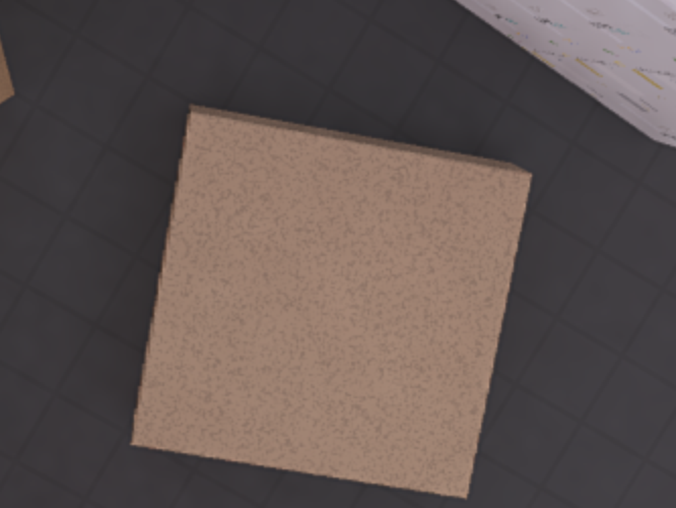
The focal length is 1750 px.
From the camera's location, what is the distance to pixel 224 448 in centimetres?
63.7

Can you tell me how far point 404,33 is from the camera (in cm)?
66.2

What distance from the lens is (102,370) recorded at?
67.1 centimetres

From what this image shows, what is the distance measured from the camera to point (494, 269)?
0.64 meters

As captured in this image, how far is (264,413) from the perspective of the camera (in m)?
0.64
